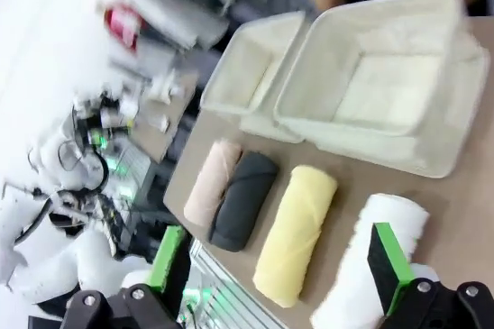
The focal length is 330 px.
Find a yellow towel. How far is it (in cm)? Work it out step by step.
Location: (295, 233)
Edges: (271, 299), (316, 170)
Span in pixels = √((316 − 271)² + (299 − 170)²) = 137 px
True span ≈ 21.7 cm
Distance = focal length × true span ÷ span in pixels = 330 × 21.7 ÷ 137 = 52.3 cm
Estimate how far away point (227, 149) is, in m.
0.776
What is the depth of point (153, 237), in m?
1.896
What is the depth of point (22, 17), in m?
2.739
